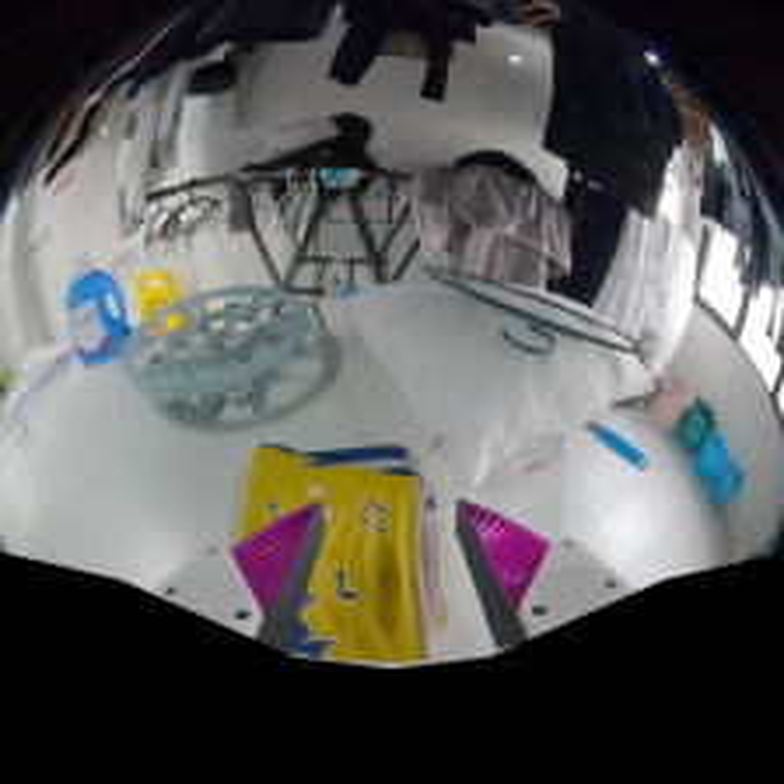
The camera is 27.6 cm above the work surface.
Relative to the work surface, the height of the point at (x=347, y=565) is 2.0 cm.
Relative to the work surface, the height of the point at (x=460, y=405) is 9.6 cm.
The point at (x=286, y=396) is 0.0 cm above the work surface.
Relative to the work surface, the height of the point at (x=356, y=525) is 2.3 cm.
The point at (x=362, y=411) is 0.0 cm above the work surface.
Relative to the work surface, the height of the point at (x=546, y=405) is 10.3 cm.
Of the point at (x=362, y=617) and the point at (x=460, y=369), the point at (x=362, y=617) is lower.
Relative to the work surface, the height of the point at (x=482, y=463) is 6.4 cm.
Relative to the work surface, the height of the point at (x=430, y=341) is 11.4 cm.
